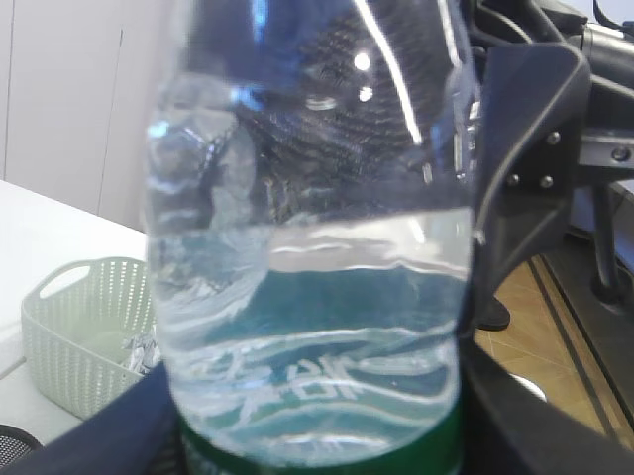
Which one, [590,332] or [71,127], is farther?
[590,332]

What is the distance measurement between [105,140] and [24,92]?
378mm

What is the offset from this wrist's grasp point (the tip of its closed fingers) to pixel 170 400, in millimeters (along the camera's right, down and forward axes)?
(-26, -3, -40)

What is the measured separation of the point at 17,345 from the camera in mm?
562

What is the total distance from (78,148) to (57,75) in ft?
0.82

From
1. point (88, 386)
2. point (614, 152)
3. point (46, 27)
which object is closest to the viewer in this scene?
point (614, 152)

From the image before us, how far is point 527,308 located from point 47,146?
264.2cm

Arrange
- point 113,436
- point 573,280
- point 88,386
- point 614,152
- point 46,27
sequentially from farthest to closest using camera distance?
point 573,280
point 46,27
point 88,386
point 614,152
point 113,436

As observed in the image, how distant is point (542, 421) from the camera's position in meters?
0.07

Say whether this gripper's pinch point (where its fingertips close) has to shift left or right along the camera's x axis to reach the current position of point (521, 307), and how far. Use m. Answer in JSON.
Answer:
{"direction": "right", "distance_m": 1.204}

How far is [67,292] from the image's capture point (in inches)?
21.06

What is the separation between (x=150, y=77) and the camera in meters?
1.72

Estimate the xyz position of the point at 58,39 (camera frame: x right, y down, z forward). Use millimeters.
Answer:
(-669, -475, 1272)

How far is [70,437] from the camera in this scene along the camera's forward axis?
0.07 metres

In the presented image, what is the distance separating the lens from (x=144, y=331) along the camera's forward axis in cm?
59.7

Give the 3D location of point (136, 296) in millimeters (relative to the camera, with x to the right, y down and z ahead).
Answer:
(-220, 89, 593)

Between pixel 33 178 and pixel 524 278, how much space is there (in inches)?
117.39

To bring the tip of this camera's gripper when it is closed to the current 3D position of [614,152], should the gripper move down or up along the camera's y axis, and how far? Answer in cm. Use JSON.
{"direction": "up", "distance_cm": 5.4}

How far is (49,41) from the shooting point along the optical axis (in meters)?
1.24

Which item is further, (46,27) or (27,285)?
(46,27)

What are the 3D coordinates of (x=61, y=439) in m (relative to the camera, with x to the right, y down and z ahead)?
(-0.036, 0.031, 0.069)

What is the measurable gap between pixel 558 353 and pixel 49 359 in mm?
2599

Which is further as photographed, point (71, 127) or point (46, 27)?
point (71, 127)

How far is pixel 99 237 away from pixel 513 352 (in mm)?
2178

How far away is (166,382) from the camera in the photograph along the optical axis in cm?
8.6

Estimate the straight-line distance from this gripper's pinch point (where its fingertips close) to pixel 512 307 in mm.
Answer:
3024

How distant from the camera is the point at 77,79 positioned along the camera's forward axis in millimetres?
1384
